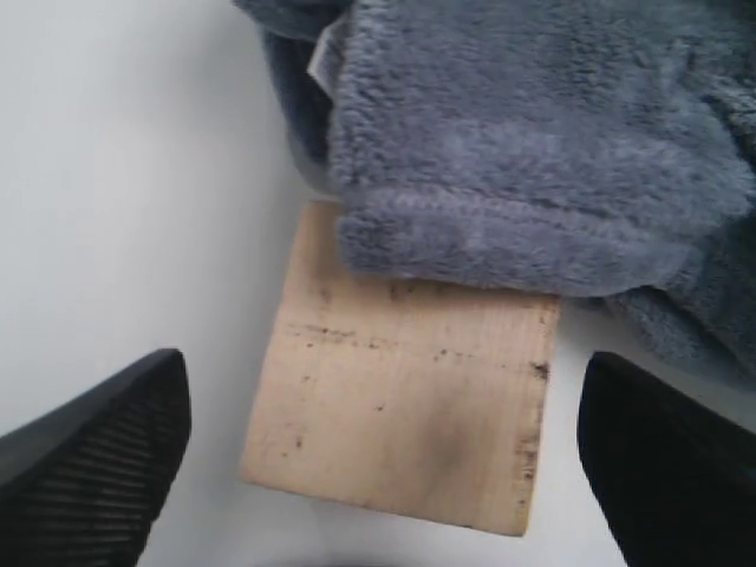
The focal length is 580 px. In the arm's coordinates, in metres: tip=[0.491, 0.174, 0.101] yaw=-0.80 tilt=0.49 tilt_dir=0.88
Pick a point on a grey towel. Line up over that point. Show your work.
Grey towel: pixel (520, 155)
Going straight down, the gripper lands at: (386, 411)
Error right in the picture ≈ 0.031 m
Error up in the picture ≈ 0.061 m
Picture right, in the arm's axes = (cos(yaw), sin(yaw)) = (cos(-0.80), sin(-0.80)) = (0.697, -0.717)
Picture up, in the arm's axes = (-sin(yaw), cos(yaw)) = (0.717, 0.697)
Move = error right · picture right + error up · picture up = 0.031 · (0.697, -0.717) + 0.061 · (0.717, 0.697) = (0.065, 0.020) m
Target = tip + move = (0.491, 0.174) + (0.065, 0.020) = (0.556, 0.194) m
Length of the move = √(0.065² + 0.020²) = 0.068 m
Lined up before moving (within 0.02 m)? 0.068 ≥ 0.02, so no
